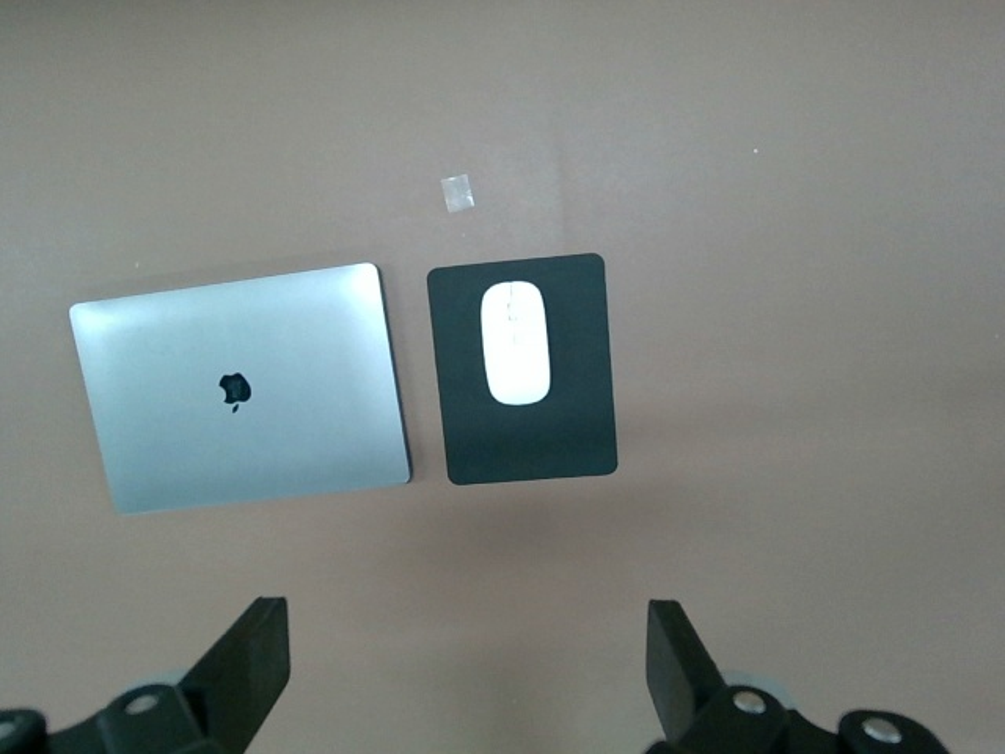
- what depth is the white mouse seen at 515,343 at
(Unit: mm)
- 566 mm
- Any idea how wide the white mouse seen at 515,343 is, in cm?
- 6.0 cm
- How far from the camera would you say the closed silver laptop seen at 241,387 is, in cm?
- 57.6 cm
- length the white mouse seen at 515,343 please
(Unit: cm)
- 11.5 cm
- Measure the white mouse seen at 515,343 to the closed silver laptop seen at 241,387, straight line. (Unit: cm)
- 26.4 cm
